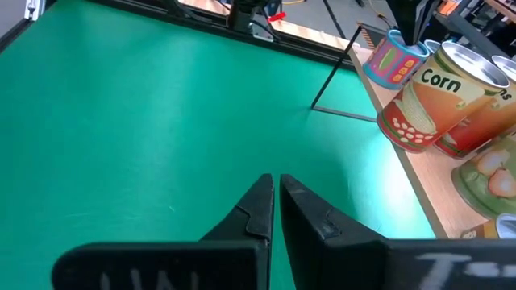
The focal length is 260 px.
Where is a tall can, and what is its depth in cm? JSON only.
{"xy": [454, 84], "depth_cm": 23.1}
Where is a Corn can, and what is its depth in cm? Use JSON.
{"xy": [498, 228], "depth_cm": 20.6}
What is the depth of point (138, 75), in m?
0.441
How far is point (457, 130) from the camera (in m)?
0.287
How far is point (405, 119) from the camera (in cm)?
27.4
